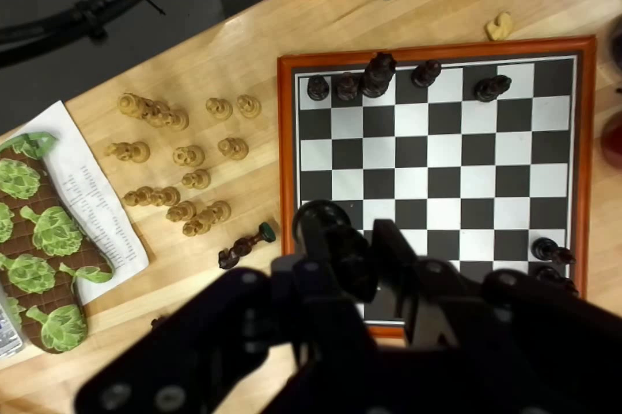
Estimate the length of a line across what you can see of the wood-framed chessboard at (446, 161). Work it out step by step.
True span: about 37.4 cm
Opposite edges: (279, 156), (590, 167)
Apparent span = sqrt((590 - 279)^2 + (167 - 156)^2) = 311 px
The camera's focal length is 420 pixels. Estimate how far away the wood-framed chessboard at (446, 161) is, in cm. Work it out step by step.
Distance = focal length * true span / apparent span = 420 * 37.4 / 311 = 50.5 cm
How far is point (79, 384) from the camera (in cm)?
66.4
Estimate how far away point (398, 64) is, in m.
0.52
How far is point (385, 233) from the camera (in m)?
0.16
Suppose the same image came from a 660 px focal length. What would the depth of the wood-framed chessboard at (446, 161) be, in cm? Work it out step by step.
Distance = focal length * true span / apparent span = 660 * 37.4 / 311 = 79.4 cm
